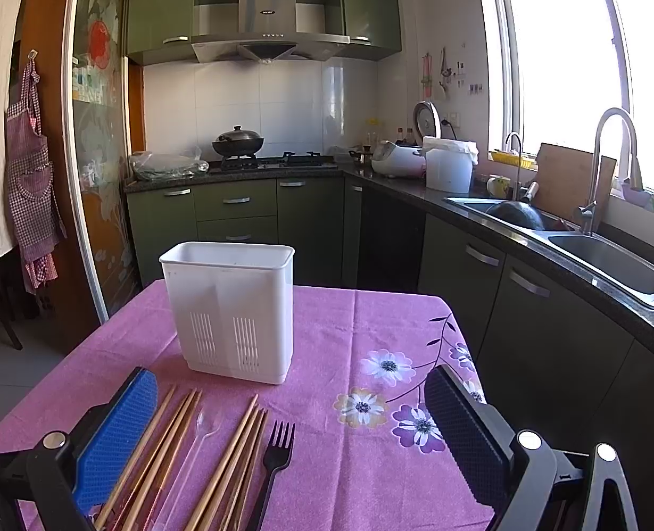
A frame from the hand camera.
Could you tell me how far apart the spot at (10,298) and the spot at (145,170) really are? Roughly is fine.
152 centimeters
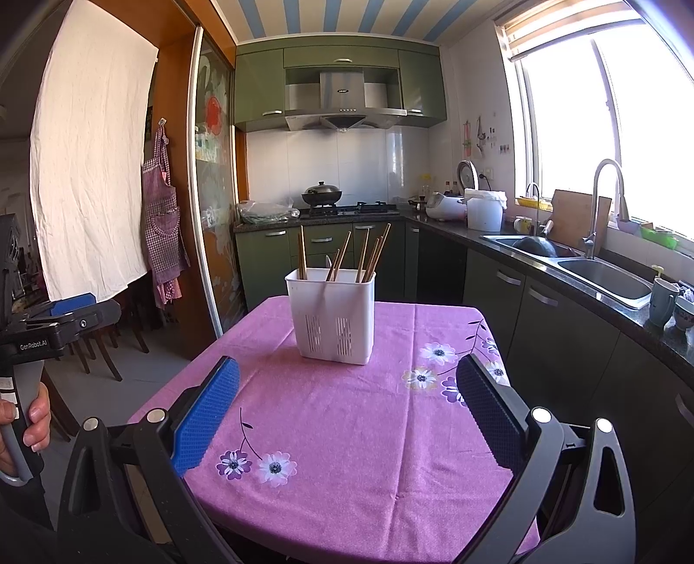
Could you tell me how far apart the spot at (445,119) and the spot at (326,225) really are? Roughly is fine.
138 centimeters
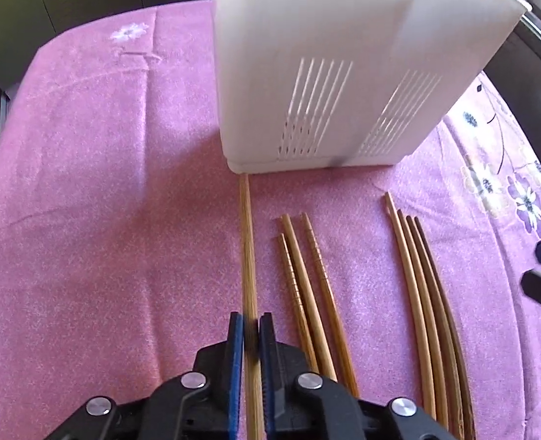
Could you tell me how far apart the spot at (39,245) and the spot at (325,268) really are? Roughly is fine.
19 centimeters
